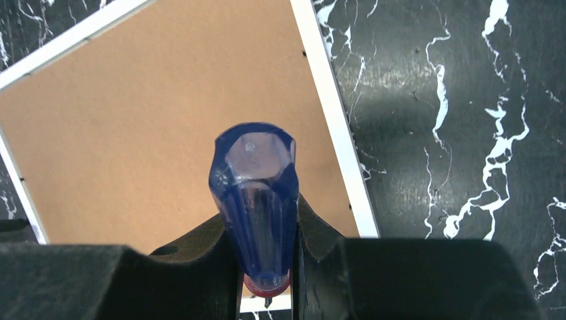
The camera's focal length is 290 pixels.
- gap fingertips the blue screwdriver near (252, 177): 8.2 cm.
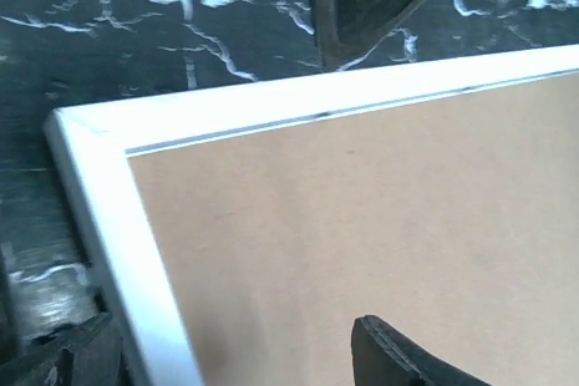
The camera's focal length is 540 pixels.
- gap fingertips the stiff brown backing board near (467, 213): 16.6 cm.
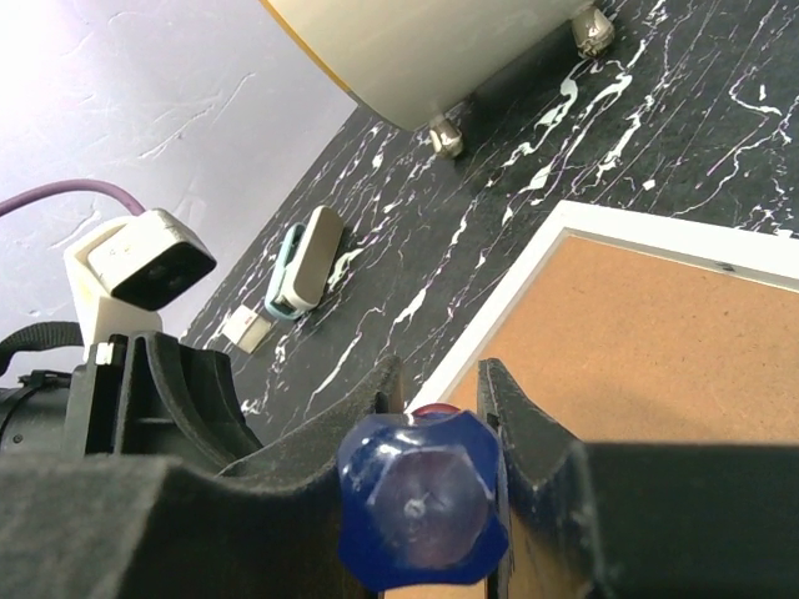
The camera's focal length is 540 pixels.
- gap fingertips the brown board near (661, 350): 9.1 cm.
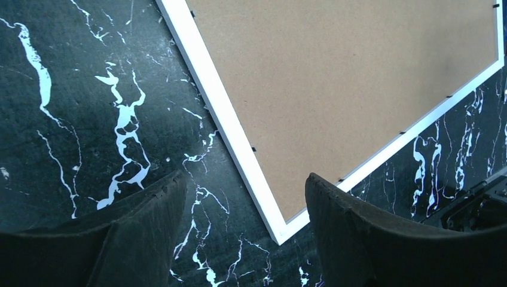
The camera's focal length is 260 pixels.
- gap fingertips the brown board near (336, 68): 16.1 cm.
